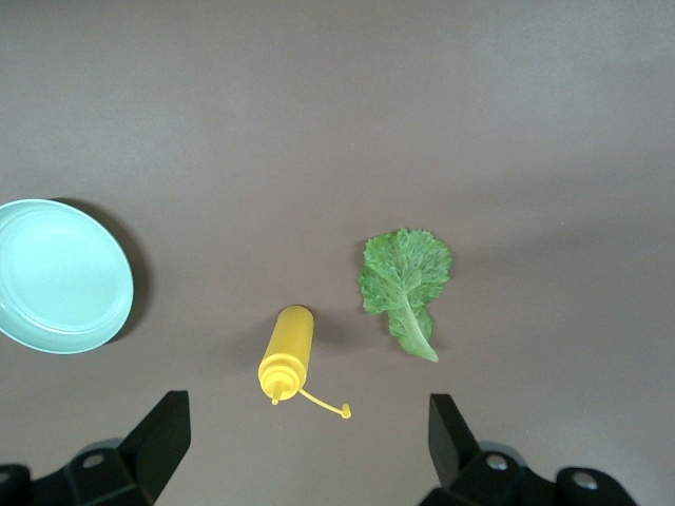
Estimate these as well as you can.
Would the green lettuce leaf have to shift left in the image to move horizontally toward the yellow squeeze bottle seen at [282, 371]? Yes.
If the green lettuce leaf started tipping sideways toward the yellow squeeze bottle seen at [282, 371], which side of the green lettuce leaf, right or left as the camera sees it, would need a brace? Left.
